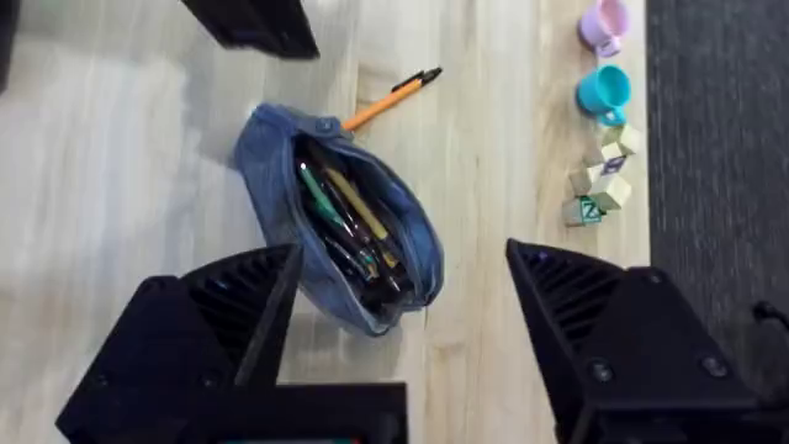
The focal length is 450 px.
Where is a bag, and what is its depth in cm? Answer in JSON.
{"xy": [277, 123], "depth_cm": 36.7}
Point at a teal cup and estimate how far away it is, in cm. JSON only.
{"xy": [604, 86], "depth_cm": 56.8}
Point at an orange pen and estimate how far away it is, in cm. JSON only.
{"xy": [423, 78], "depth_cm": 48.8}
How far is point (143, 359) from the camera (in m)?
0.113
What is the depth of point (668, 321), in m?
0.123
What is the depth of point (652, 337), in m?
0.118
